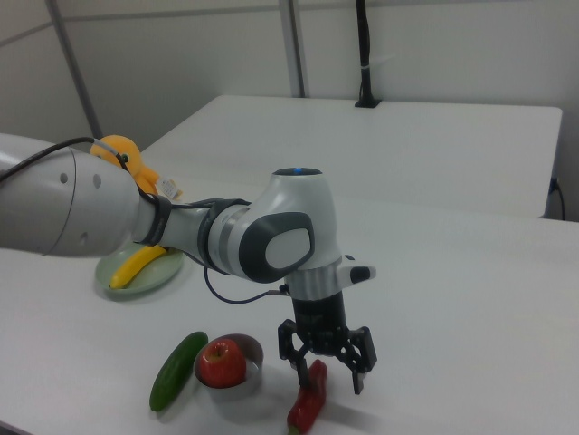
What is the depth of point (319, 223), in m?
0.73
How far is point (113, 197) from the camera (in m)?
0.53
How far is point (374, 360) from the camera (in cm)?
80.2
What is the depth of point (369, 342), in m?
0.79
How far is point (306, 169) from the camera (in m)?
0.72
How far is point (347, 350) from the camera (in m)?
0.82
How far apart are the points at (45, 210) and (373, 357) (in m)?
0.51
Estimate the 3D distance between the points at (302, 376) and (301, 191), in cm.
31.7
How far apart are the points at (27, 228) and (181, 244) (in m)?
0.26
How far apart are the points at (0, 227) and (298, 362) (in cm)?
49.8
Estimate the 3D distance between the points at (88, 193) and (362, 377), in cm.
48.9
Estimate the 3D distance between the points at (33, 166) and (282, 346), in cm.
48.5
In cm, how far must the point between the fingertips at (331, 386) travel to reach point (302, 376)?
4.7
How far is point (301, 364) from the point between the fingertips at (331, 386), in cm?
5.6
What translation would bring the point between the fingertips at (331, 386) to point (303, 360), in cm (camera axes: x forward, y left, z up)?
1.4, 4.3, 3.7
